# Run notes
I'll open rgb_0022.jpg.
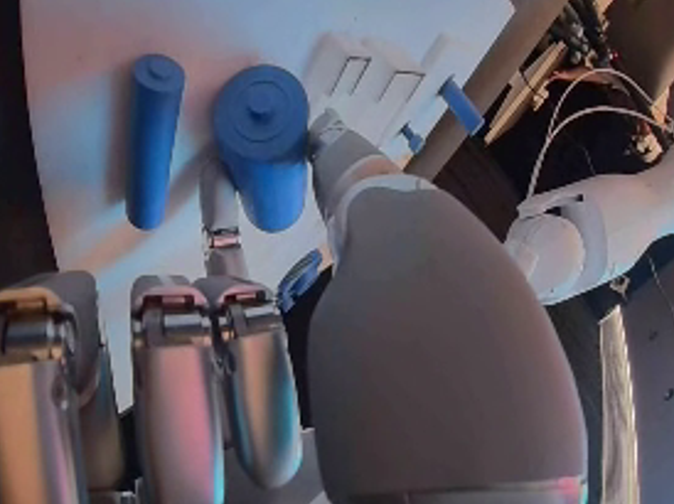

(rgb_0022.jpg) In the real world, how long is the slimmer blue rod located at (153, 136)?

4.9 cm

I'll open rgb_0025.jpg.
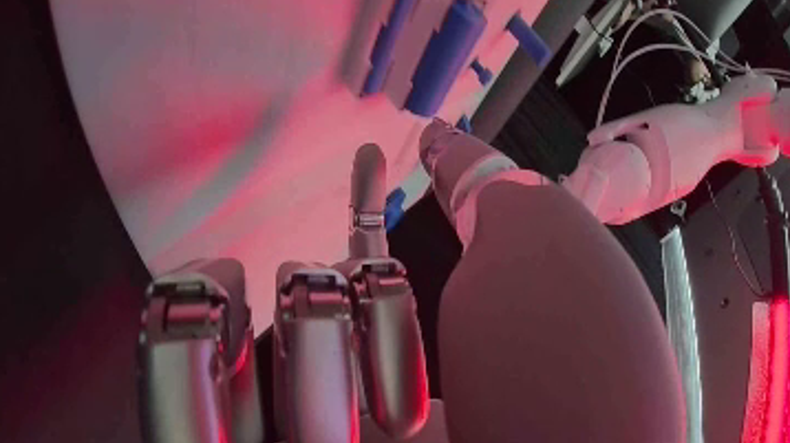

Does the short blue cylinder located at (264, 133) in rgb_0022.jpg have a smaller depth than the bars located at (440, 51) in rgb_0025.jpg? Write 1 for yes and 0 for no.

1

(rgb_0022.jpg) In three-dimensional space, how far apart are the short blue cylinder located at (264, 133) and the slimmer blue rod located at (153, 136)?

4.2 cm

